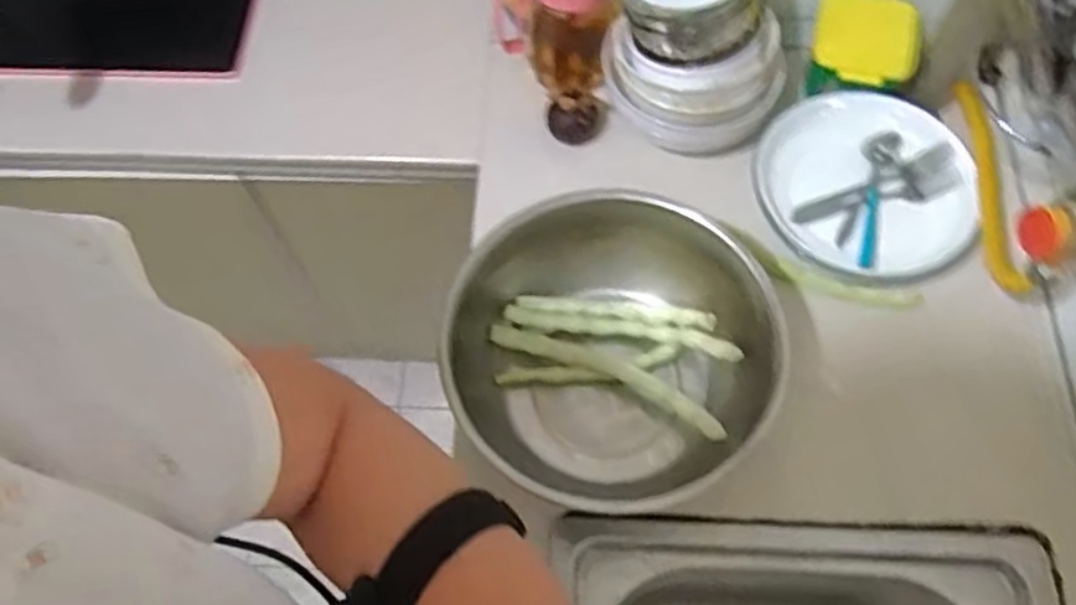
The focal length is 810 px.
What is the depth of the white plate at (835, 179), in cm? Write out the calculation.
Edges: (753, 187), (978, 187)
True size ≈ 21.8 cm
Size in the image = 978 − 753 = 225 px
Distance from the camera = focal length × true size / size in the image = 810 × 21.8 / 225 = 78.5 cm
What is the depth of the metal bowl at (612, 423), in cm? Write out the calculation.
Edges: (440, 350), (784, 350)
True size ≈ 29.8 cm
Size in the image = 784 − 440 = 344 px
Distance from the camera = focal length × true size / size in the image = 810 × 29.8 / 344 = 70.2 cm
